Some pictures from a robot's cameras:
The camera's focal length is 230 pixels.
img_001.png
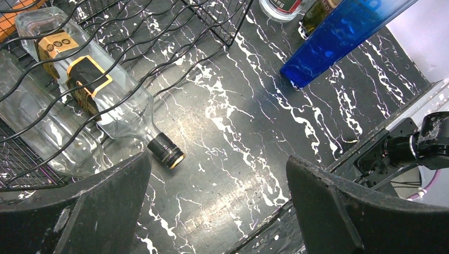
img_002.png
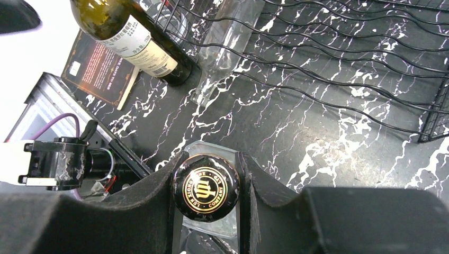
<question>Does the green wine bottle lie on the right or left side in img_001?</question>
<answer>right</answer>
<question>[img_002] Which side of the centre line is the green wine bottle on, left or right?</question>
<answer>left</answer>
